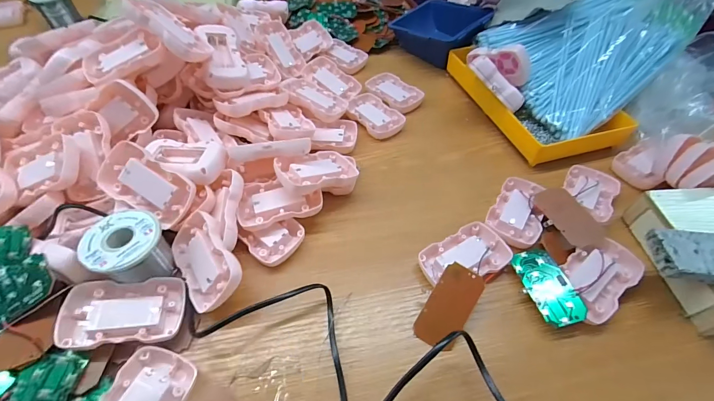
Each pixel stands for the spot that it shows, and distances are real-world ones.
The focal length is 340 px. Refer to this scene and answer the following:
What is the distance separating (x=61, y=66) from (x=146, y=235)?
0.755ft

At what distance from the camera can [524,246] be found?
35.5cm

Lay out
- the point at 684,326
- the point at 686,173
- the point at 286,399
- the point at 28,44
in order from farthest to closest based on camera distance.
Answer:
the point at 28,44, the point at 686,173, the point at 684,326, the point at 286,399

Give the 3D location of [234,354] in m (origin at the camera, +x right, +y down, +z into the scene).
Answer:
(-0.106, 0.132, 0.291)

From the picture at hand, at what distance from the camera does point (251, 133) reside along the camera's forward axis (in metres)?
0.411

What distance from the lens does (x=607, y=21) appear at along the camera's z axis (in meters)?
0.445

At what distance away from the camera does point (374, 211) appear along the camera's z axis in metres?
0.394

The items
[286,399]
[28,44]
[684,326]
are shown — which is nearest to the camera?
[286,399]

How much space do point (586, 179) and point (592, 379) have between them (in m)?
0.221

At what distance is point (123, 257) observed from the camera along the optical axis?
27.9 cm

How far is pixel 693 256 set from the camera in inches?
11.28

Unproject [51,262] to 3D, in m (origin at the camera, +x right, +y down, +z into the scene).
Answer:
(-0.250, 0.051, 0.276)

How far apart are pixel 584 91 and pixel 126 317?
56.1cm

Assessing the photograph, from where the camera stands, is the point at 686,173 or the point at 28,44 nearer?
the point at 686,173

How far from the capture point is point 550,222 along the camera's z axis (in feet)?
1.165

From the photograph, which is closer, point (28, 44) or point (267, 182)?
point (267, 182)

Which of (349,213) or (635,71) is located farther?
(635,71)

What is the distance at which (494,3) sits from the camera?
0.543m

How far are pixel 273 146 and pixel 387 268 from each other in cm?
17.1

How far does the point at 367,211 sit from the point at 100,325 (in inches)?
10.48

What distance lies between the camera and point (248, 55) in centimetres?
45.4

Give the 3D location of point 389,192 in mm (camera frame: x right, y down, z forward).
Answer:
(39, -10, 411)

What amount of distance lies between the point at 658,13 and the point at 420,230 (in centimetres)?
43.5
